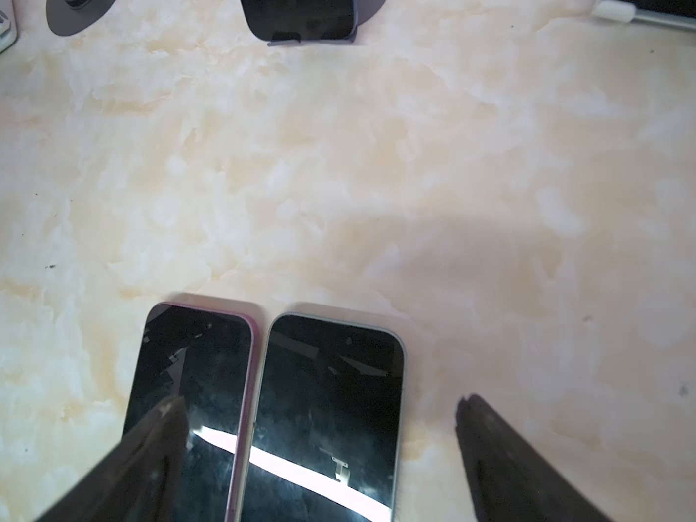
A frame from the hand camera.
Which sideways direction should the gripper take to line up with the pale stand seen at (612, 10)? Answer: Right.
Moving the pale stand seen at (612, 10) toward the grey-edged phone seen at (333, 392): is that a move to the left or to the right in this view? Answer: Left.
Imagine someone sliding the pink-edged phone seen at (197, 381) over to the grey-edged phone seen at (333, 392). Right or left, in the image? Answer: Right.
